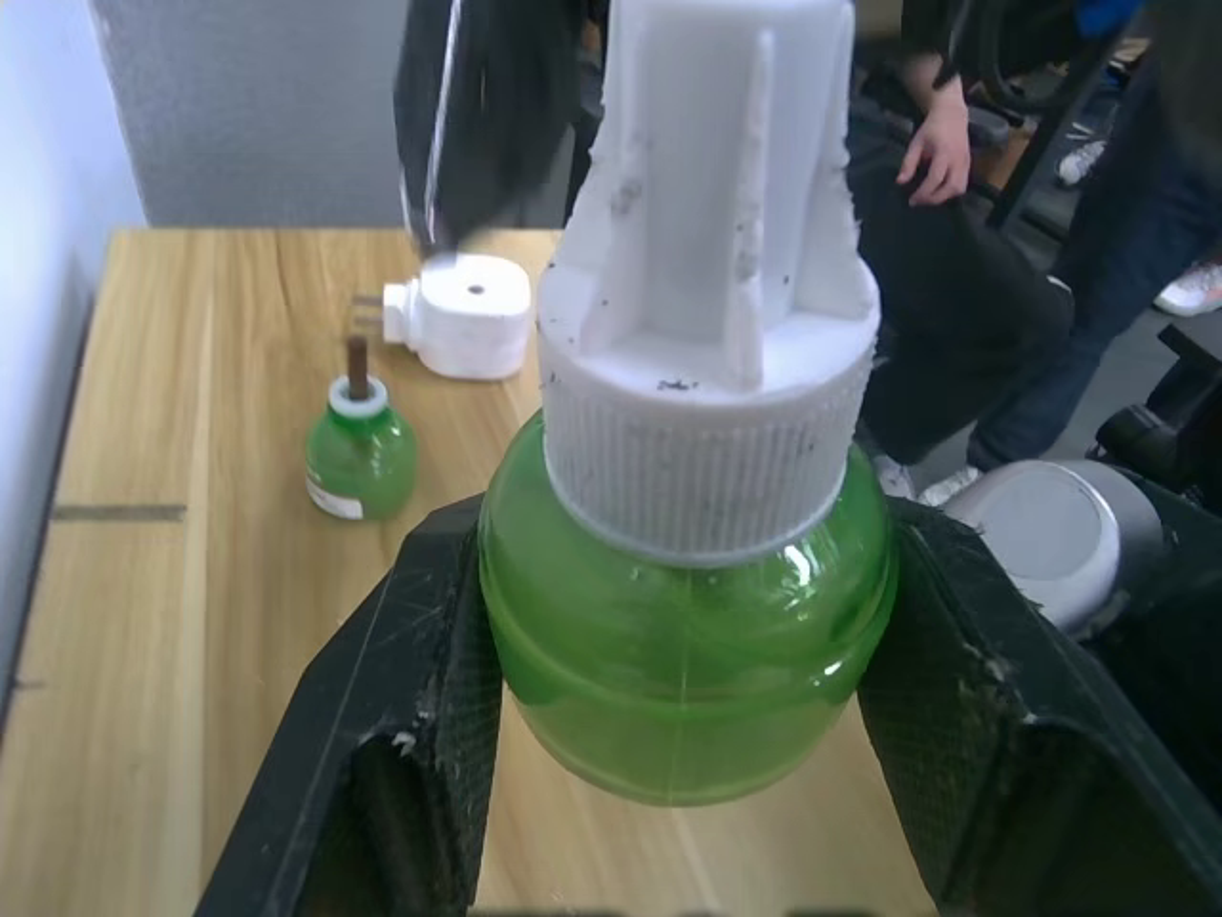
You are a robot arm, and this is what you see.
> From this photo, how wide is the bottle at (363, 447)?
3.8cm or so.
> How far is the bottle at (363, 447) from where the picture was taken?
Close to 29.6cm.
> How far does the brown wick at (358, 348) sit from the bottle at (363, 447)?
Just about 4.2cm.
